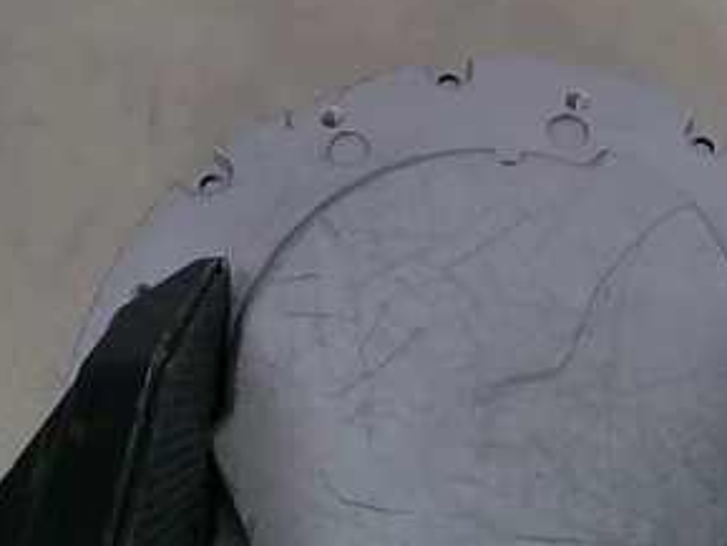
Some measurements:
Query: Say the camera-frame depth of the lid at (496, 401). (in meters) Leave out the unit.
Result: 0.095
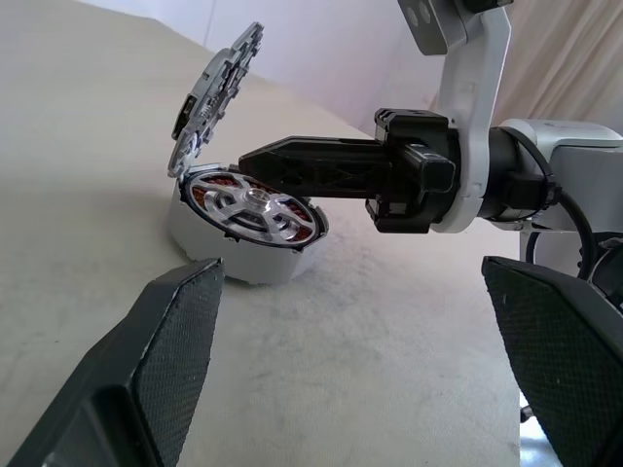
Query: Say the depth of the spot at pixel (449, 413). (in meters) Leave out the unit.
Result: 0.195
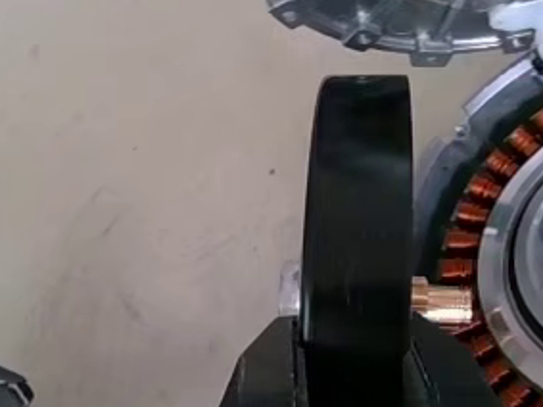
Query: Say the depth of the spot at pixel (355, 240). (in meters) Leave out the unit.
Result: 0.088
